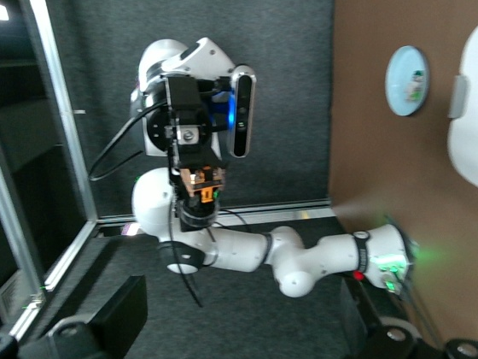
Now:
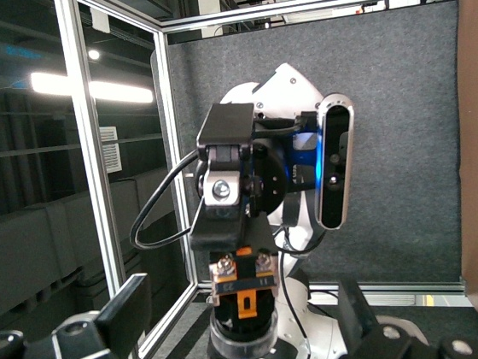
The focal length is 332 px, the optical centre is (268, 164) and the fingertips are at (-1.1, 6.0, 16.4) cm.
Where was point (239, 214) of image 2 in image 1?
[199, 148]
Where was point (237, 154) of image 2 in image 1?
[194, 114]
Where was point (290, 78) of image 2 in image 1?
[210, 50]
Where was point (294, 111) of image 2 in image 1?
[214, 75]
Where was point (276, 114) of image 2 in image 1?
[200, 76]
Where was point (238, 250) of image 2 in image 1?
[204, 167]
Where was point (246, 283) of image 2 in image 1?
[208, 183]
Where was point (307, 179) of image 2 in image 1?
[220, 122]
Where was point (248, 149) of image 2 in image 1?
[200, 111]
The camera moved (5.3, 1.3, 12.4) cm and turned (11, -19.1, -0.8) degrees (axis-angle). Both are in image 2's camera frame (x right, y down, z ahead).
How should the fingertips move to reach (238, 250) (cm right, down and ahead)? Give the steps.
Match in image 1: (204, 167)
Lens distortion: small
With the camera's turn undone = (204, 167) rotated by (-11, 19.1, 0.8) degrees = (315, 232)
Disparity in x = 315 - 238 = 77 px
Pixels from centre = 315 - 268 = 47 px
Depth = (focal length · move right - pixels from centre · move ahead) / disparity = (332 · 5.3 - 47 · 12.4) / 77 = (1759.6 - 582.8) / 77 = 1176.8 / 77 = 15.3 cm
Right of the camera = (x - centre x) · depth / focal length = (238 - 268) · 15.3 / 332 = -1.4 cm
Down from the camera = (y - centre y) · depth / focal length = (250 - 164) · 15.3 / 332 = 4.0 cm
Offset = (right, down, depth) - fingertips = (-1.4, 4.0, 15.3) - (-1.1, 6.0, 16.4) = (-0.3, -2.0, -1.1) cm
If I closed now, would that point be between the fingertips? no
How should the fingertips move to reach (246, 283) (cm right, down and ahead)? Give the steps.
Match in image 1: (208, 183)
Lens distortion: small
With the camera's turn undone = (208, 183) rotated by (-11, 19.1, 0.8) degrees = (319, 249)
Disparity in x = 319 - 246 = 73 px
Pixels from centre = 319 - 268 = 51 px
Depth = (focal length · move right - pixels from centre · move ahead) / disparity = (332 · 5.3 - 51 · 12.4) / 73 = (1759.6 - 632.4) / 73 = 1127.2 / 73 = 15.4 cm
Right of the camera = (x - centre x) · depth / focal length = (246 - 268) · 15.4 / 332 = -1.0 cm
Down from the camera = (y - centre y) · depth / focal length = (283 - 164) · 15.4 / 332 = 5.5 cm
Offset = (right, down, depth) - fingertips = (-1.0, 5.5, 15.4) - (-1.1, 6.0, 16.4) = (0.1, -0.5, -1.0) cm
If I closed now, would that point be between the fingertips? yes
